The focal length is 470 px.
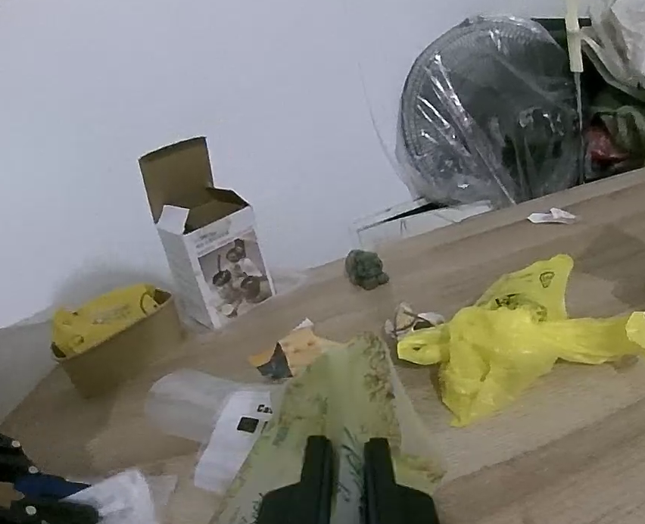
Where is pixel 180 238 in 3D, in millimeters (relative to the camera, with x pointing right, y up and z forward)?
(-155, 28, 491)

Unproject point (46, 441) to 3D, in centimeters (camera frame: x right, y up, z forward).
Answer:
(-29.5, -17.7, 39.8)

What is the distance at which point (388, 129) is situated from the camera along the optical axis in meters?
0.88

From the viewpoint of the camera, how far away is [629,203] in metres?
0.52

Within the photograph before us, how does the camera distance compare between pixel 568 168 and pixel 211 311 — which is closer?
pixel 211 311

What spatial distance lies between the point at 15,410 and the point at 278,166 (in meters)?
0.59

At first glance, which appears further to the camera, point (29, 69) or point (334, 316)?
point (29, 69)

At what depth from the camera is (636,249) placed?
15.66 inches

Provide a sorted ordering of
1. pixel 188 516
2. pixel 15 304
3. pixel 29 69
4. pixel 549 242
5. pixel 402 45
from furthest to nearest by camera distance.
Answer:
pixel 402 45
pixel 15 304
pixel 29 69
pixel 549 242
pixel 188 516

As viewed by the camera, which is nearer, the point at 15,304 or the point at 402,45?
the point at 15,304

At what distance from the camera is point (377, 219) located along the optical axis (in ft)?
3.02

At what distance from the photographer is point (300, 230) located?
88.0 centimetres

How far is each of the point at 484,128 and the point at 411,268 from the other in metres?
0.39

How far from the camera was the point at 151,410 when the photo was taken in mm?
369

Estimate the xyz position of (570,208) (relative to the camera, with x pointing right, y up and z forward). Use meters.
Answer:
(0.331, 0.081, 0.560)

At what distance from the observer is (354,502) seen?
93mm

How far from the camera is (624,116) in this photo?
72.7 centimetres

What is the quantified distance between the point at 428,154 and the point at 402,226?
0.15 meters

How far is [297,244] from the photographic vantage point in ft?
2.91

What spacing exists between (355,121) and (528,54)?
36.6cm

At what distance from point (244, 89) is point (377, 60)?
260mm

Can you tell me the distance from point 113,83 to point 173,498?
2.265ft

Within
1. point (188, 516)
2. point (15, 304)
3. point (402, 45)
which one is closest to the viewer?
point (188, 516)
